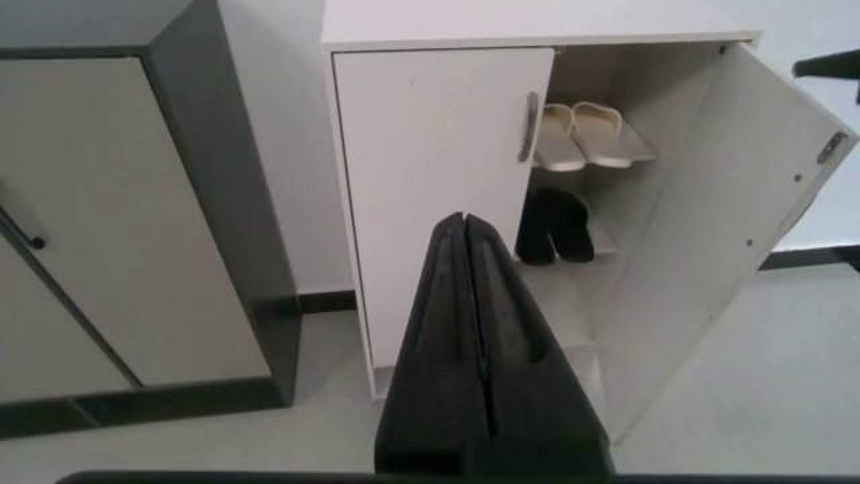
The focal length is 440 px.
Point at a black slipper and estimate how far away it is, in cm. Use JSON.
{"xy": [562, 210], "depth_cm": 90.0}
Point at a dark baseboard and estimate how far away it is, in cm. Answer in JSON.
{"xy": [51, 416], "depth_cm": 91.6}
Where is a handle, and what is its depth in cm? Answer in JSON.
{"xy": [532, 94], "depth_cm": 52.5}
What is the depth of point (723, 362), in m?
1.092
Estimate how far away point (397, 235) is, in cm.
66.0
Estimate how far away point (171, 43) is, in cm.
51.3
